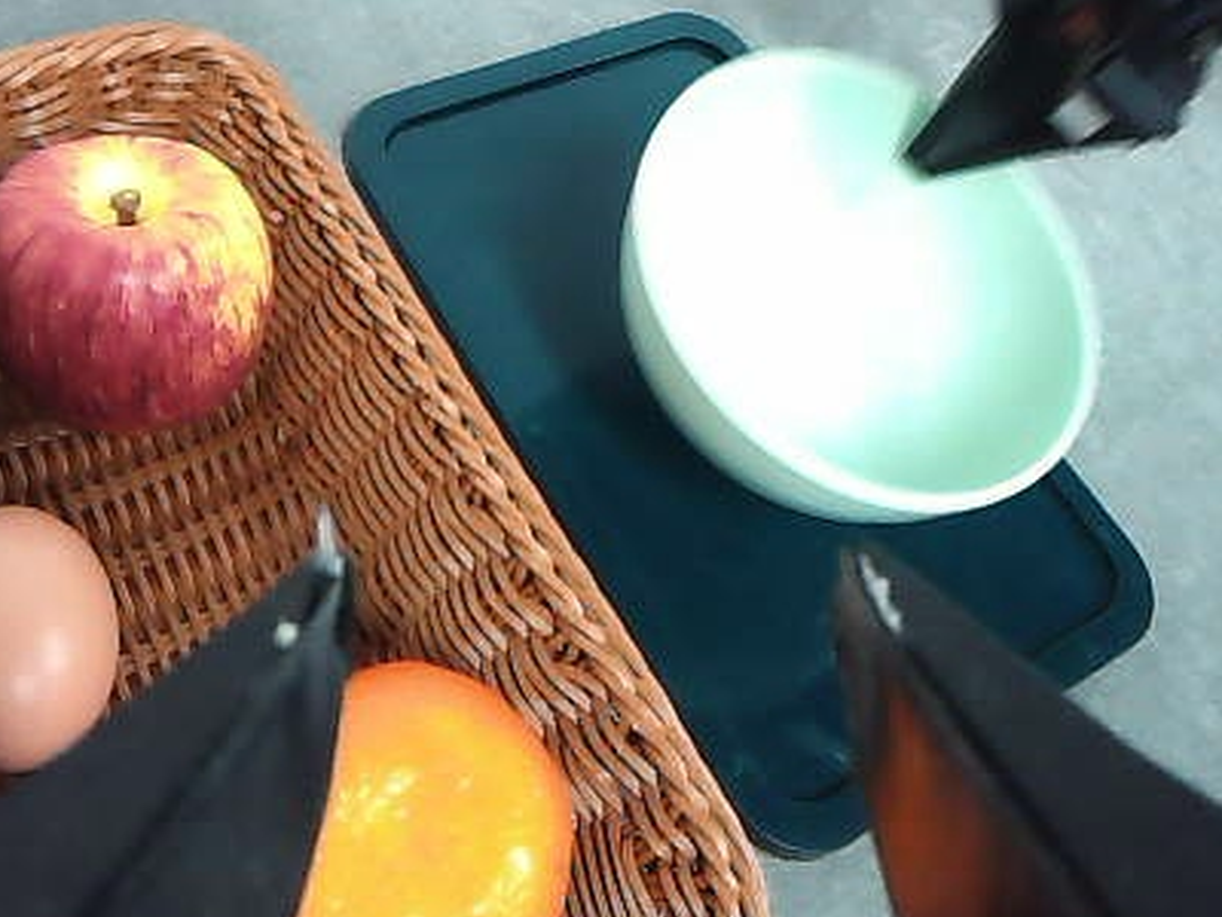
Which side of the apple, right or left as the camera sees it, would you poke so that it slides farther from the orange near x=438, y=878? Right
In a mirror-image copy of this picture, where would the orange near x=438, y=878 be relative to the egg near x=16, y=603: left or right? Left
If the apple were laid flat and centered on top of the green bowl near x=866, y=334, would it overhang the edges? No
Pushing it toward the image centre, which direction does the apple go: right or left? Right
